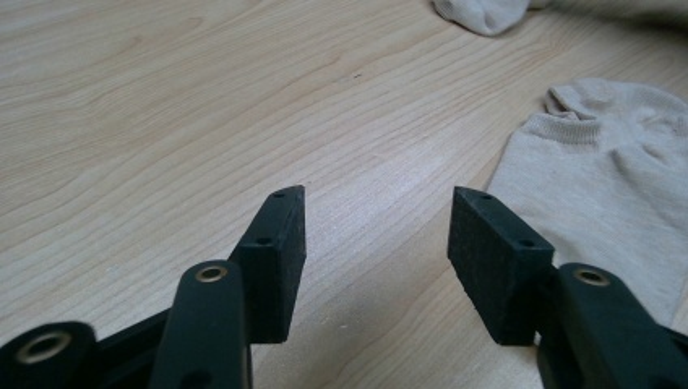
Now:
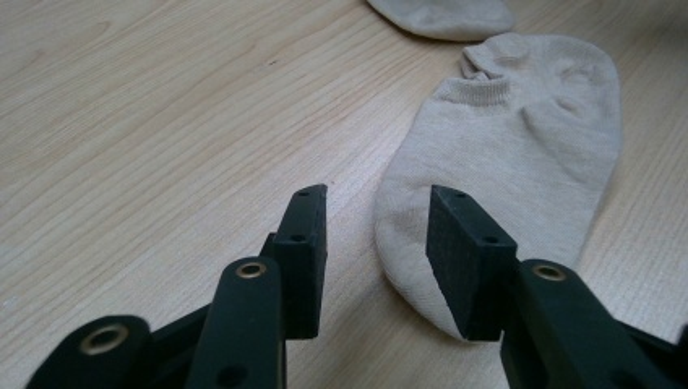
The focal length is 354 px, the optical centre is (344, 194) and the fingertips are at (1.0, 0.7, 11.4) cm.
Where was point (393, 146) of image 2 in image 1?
[474, 170]
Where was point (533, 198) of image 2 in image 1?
[626, 238]
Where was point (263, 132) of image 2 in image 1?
[350, 140]
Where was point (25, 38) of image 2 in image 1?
[124, 23]
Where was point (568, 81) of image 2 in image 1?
[651, 129]
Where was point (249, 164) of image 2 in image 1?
[337, 168]
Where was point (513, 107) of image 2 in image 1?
[602, 149]
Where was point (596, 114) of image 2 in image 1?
[682, 163]
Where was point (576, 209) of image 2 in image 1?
[673, 253]
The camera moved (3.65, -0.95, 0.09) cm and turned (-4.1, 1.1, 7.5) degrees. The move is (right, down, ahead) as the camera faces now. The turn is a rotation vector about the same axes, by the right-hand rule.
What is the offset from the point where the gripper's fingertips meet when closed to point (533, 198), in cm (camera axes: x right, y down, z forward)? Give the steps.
Match in image 1: (626, 238)
Lens distortion: small
With the camera's turn undone = (626, 238) rotated by (4.1, -1.1, -7.5) degrees = (616, 176)
Parallax in x = 616 − 533 = 83 px
Pixels from centre = 616 − 344 = 272 px
Depth = (focal length × move right − pixels from centre × move ahead) ÷ parallax = (354 × 3.65 − 272 × 0.09) ÷ 83 = (1292.1 − 24.48) ÷ 83 = 1267.62 ÷ 83 = 15.3 cm
Right of the camera = (x − centre x) × depth ÷ focal length = (533 − 344) × 15.3 ÷ 354 = 8.2 cm
Down from the camera = (y − centre y) × depth ÷ focal length = (198 − 194) × 15.3 ÷ 354 = 0.2 cm
Offset = (right, down, depth) − fingertips = (8.2, 0.2, 15.3) − (1.0, 0.7, 11.4) = (7.2, -0.5, 3.9) cm
Would closing now pinch that exact spot? no
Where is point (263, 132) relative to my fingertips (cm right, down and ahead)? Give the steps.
Match in image 1: (350, 140)
Lens distortion: small
With the camera's turn undone = (350, 140) rotated by (4.1, -1.1, -7.5) degrees = (334, 114)
Parallax in x = 334 − 263 = 71 px
Pixels from centre = 334 − 344 = -10 px
Depth = (focal length × move right − pixels from centre × move ahead) ÷ parallax = (354 × 3.65 − (-10) × 0.09) ÷ 71 = (1292.1 − (-0.9)) ÷ 71 = 1293 ÷ 71 = 18.2 cm
Right of the camera = (x − centre x) × depth ÷ focal length = (263 − 344) × 18.2 ÷ 354 = -4.2 cm
Down from the camera = (y − centre y) × depth ÷ focal length = (132 − 194) × 18.2 ÷ 354 = -3.2 cm
Offset = (right, down, depth) − fingertips = (-4.2, -3.2, 18.2) − (1.0, 0.7, 11.4) = (-5.2, -3.9, 6.8) cm
Would closing now pinch that exact spot? no
